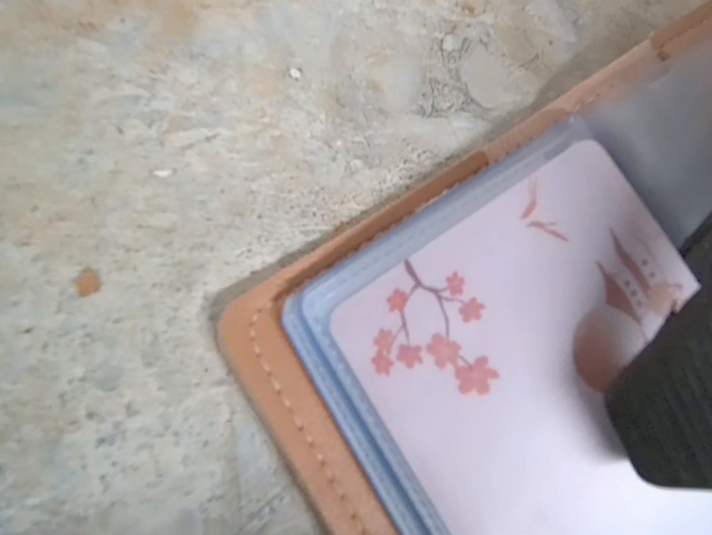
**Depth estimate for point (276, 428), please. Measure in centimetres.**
Depth: 9.5 centimetres.

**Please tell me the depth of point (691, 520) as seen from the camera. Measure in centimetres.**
Somewhere near 10.2 centimetres.

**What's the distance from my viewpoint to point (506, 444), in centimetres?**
About 9.6 centimetres from the camera.

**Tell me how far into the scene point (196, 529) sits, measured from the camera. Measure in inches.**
That's 3.7 inches.

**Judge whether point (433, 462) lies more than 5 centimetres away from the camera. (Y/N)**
Y

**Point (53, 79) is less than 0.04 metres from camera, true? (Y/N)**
N

